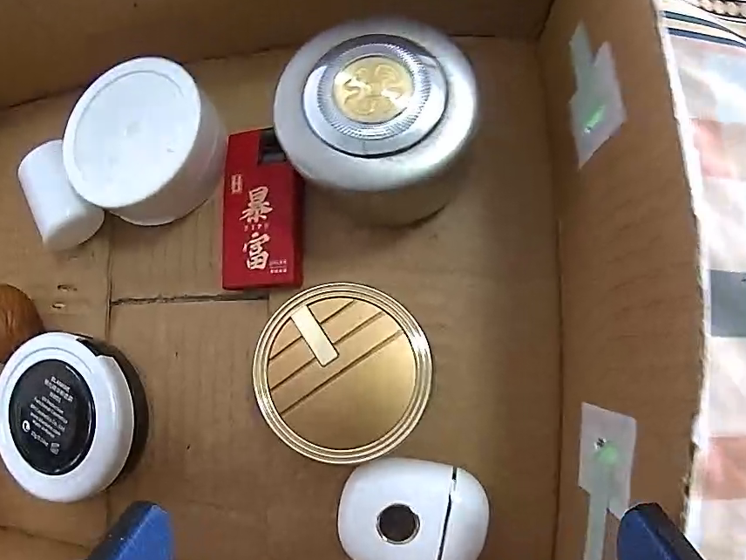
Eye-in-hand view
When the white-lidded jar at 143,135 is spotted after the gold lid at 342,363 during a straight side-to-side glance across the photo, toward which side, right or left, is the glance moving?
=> Left
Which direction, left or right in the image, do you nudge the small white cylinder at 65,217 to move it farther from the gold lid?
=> Left
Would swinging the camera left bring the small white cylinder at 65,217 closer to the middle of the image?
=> Yes
